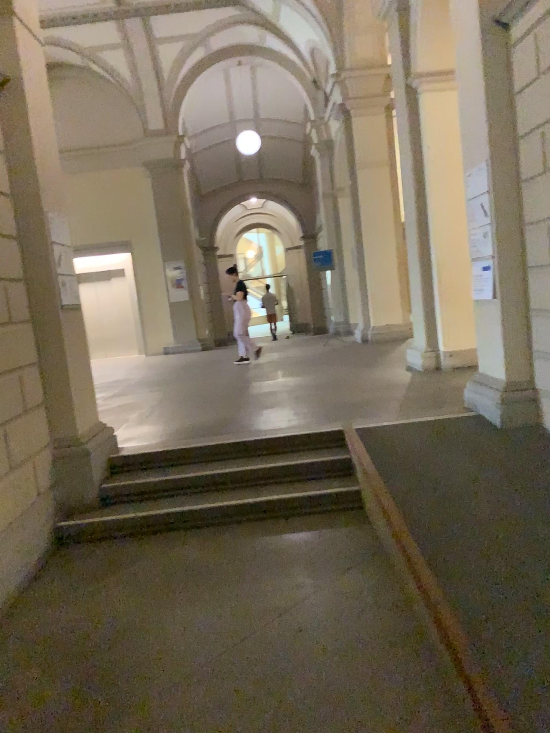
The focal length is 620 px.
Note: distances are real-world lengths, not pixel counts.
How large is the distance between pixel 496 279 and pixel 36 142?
3.35 m

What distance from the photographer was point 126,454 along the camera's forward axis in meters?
4.83

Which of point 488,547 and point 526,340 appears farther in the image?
point 526,340

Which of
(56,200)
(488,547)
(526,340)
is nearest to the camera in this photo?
(488,547)

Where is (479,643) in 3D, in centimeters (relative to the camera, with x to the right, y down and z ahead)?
(72, 98, 219)

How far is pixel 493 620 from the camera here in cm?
231

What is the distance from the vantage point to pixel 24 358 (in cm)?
391

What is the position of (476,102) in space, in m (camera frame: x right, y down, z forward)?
(1.40, -1.84, 4.28)

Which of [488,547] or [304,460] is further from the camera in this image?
[304,460]

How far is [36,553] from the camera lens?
369cm

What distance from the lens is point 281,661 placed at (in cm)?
251

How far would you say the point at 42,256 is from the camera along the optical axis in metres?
4.17

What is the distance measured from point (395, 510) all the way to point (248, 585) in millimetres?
848

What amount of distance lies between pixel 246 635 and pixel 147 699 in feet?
1.71

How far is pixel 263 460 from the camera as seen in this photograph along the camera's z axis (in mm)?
4662

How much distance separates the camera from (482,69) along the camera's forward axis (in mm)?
4129

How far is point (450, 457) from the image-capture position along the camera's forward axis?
3903mm

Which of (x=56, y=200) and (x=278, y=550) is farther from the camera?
(x=56, y=200)

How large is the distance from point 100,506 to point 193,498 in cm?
67

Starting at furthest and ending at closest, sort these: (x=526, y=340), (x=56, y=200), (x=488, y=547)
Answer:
(x=56, y=200) → (x=526, y=340) → (x=488, y=547)

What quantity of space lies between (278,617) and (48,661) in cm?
103

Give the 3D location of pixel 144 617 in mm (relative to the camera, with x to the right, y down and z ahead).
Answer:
(-629, 1209, 2982)

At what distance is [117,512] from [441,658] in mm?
2579
